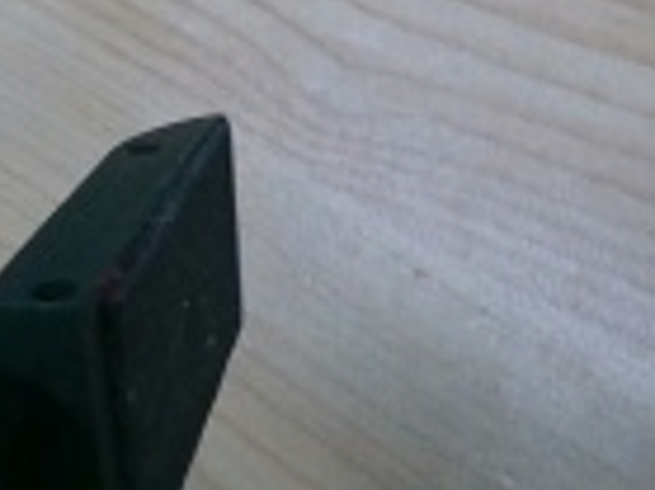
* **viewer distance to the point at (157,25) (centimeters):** 16
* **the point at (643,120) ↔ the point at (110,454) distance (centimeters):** 10
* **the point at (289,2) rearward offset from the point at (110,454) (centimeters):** 9
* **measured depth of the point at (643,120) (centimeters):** 14
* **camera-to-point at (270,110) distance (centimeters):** 15
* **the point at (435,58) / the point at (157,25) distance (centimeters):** 4
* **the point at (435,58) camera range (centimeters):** 15
